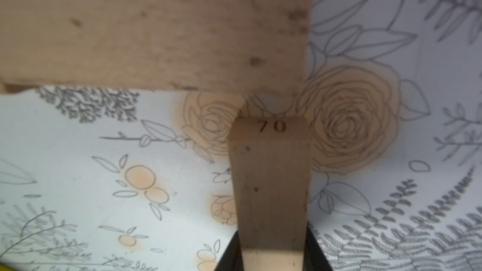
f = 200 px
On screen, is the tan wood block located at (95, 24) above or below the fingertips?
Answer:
above
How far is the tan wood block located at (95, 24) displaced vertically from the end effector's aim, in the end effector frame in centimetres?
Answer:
up by 9 cm
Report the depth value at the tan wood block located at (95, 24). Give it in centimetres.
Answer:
5 cm
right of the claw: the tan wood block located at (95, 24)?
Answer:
no
